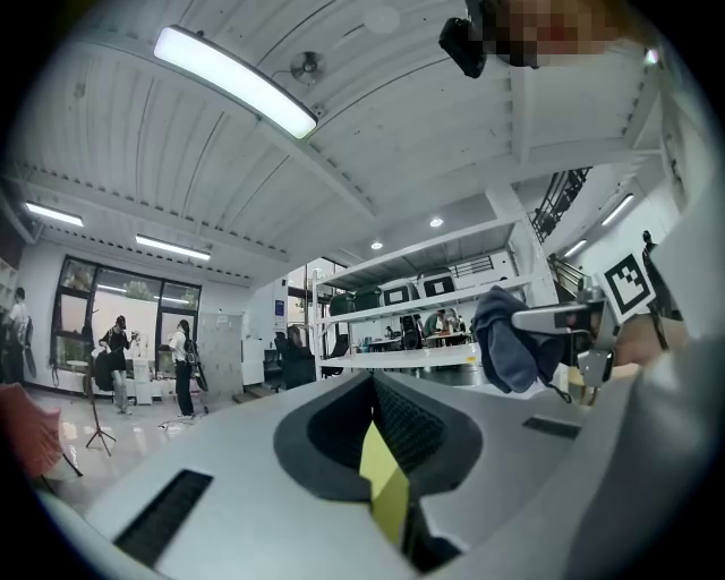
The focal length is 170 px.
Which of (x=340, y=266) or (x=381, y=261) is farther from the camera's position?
(x=340, y=266)

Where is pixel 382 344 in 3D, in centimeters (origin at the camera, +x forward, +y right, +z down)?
(451.5, 45.3, 148.5)

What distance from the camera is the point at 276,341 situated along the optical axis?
369.8 centimetres

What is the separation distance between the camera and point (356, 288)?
7.301 feet

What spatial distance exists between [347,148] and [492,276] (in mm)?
7416

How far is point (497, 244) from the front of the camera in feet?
4.333

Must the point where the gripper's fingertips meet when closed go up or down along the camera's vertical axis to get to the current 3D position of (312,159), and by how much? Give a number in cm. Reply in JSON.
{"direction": "up", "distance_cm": 119.4}

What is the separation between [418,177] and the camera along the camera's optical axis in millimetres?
1748

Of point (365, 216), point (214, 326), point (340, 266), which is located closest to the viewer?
point (365, 216)

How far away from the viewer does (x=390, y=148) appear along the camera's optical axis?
138.9 centimetres

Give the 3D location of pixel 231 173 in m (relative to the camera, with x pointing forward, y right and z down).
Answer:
(1.311, -1.406, -1.228)

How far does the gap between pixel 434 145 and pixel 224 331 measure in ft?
15.352

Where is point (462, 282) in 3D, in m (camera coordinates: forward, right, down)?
(6.814, 4.197, -0.343)

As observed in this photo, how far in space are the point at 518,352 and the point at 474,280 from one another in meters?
7.843

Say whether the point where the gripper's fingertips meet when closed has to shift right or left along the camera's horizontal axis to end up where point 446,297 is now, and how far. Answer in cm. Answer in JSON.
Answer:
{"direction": "right", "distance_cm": 53.0}

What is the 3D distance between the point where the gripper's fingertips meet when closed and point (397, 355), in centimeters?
152.8

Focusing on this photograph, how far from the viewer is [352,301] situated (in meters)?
1.723

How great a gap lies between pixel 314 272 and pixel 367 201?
1140 mm

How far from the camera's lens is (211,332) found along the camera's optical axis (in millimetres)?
2750

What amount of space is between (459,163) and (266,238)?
293.6cm

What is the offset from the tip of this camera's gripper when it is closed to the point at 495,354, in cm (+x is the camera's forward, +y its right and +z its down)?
(8.9, 17.5, 3.6)

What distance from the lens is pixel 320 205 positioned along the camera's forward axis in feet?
6.768

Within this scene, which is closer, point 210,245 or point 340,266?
point 210,245

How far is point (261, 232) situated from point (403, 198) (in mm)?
2181

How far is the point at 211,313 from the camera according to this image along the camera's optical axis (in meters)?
2.846

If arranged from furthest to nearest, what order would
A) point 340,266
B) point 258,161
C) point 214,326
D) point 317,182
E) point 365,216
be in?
point 340,266 > point 214,326 > point 365,216 > point 317,182 > point 258,161
